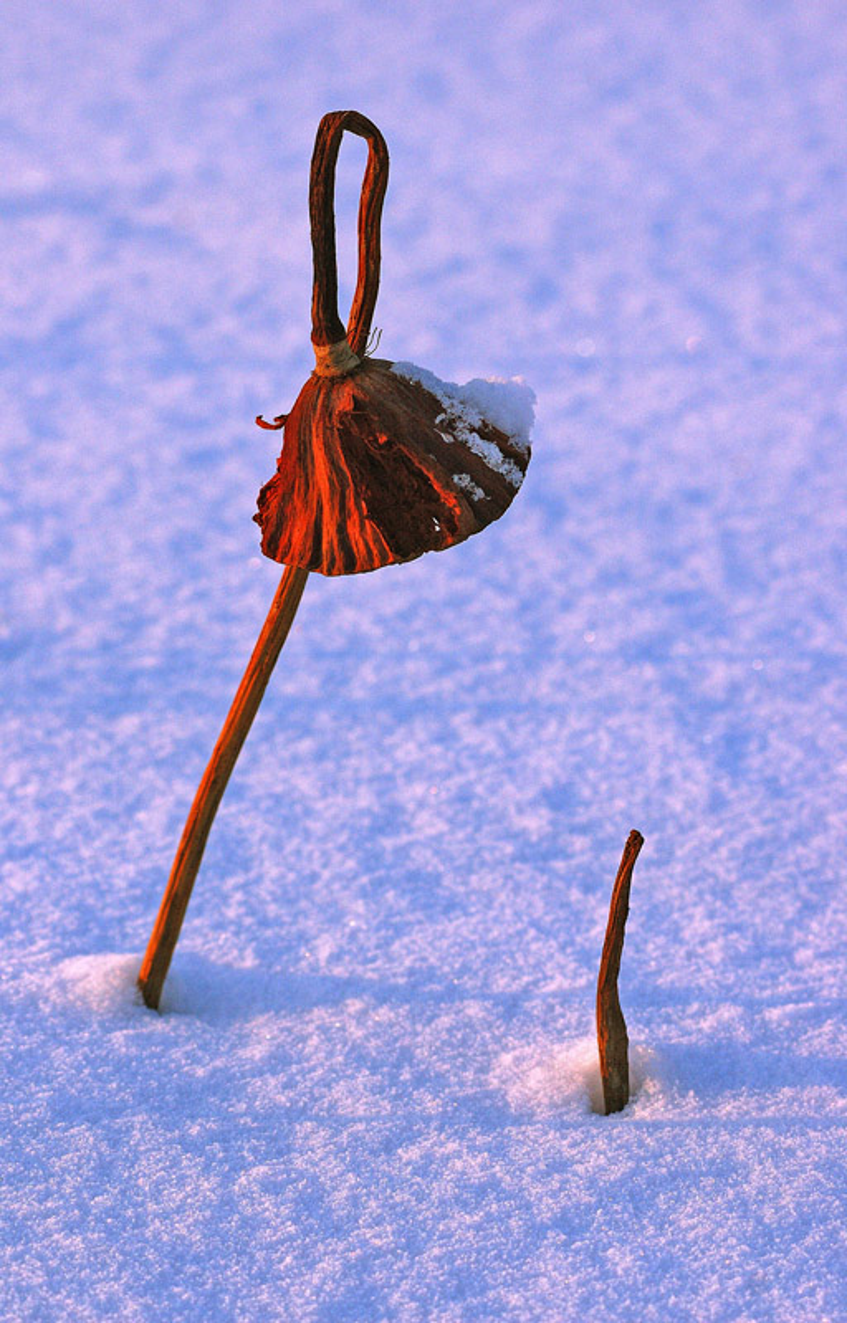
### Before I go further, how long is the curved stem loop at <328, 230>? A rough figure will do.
around 6 centimetres

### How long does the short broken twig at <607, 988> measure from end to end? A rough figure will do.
around 8 centimetres

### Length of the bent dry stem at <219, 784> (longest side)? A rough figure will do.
around 14 centimetres

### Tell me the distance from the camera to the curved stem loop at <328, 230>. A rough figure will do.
around 59 centimetres

